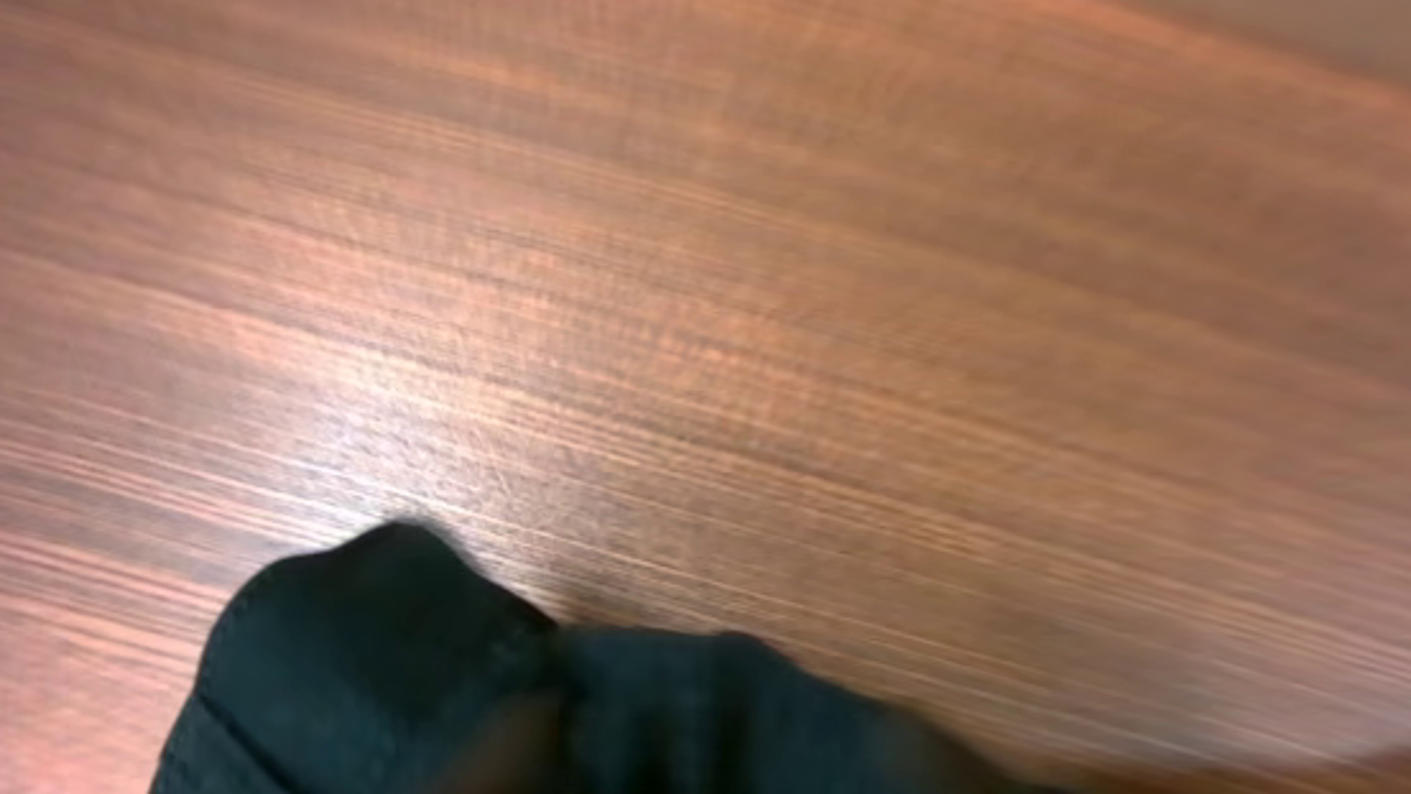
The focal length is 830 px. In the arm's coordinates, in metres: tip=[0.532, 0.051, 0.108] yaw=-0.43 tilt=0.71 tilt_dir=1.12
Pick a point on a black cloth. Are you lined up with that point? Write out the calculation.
Black cloth: pixel (345, 688)
Spot straight below the gripper: (709, 693)
Error right in the image ≈ -0.068 m
Error up in the image ≈ 0.003 m
Image right, in the arm's axes = (cos(yaw), sin(yaw)) = (cos(-0.43), sin(-0.43)) = (0.909, -0.417)
Image up, in the arm's axes = (-sin(yaw), cos(yaw)) = (0.417, 0.909)
Move = error right × image right + error up × image up = -0.068 × (0.909, -0.417) + 0.003 × (0.417, 0.909) = (-0.061, 0.031) m
Goal = tip + move = (0.532, 0.051) + (-0.061, 0.031) = (0.471, 0.082) m
Length of the move = √((-0.061)² + 0.031²) = 0.068 m
Lined up (within 0.02 m)? 0.068 ≥ 0.02, so no
